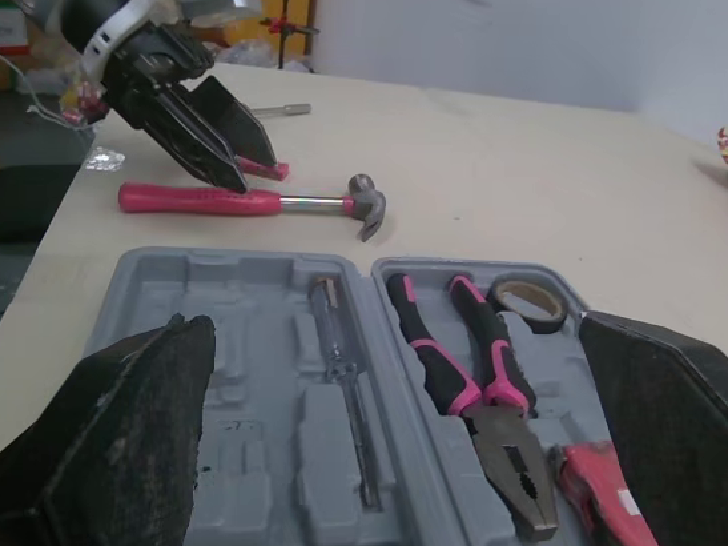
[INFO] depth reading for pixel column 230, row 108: 363mm
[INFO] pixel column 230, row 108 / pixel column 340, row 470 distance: 272mm
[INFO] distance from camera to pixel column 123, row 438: 61mm
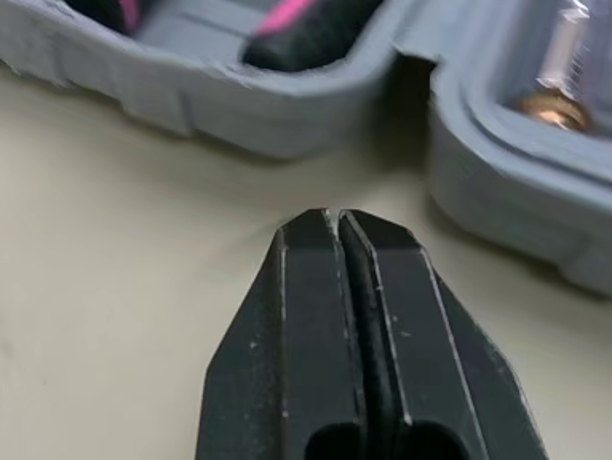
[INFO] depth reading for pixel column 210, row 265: 94mm
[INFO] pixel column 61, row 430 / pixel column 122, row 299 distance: 20mm
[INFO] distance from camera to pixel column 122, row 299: 91mm
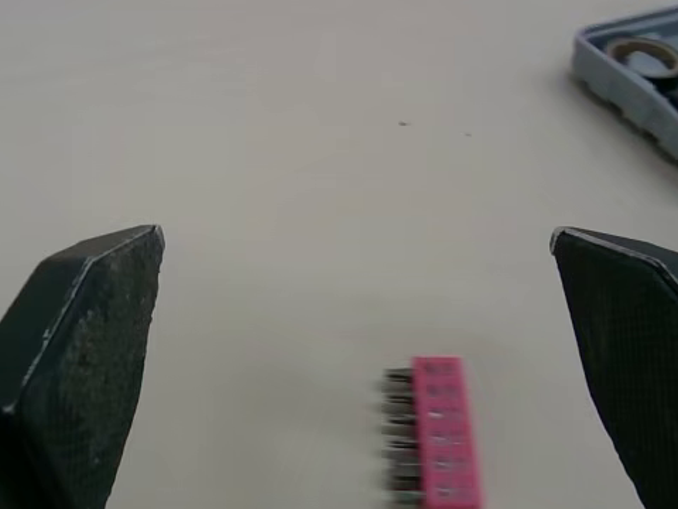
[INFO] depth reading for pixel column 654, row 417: 69mm
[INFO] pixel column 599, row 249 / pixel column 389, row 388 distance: 98mm
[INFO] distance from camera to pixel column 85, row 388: 65mm
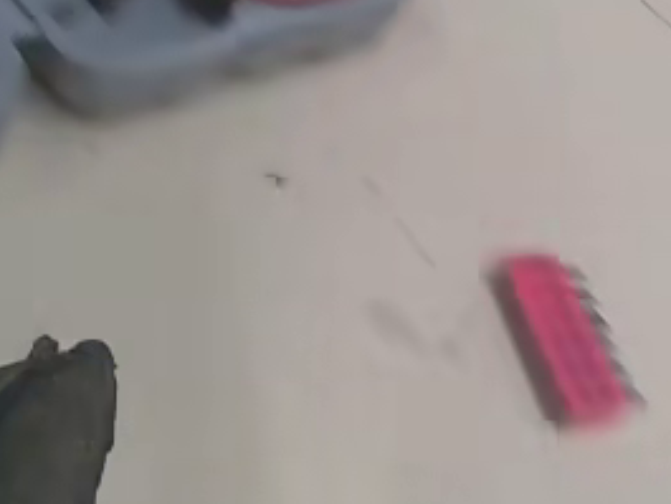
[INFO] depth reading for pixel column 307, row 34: 275mm
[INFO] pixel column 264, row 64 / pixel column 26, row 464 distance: 213mm
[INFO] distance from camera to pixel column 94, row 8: 265mm
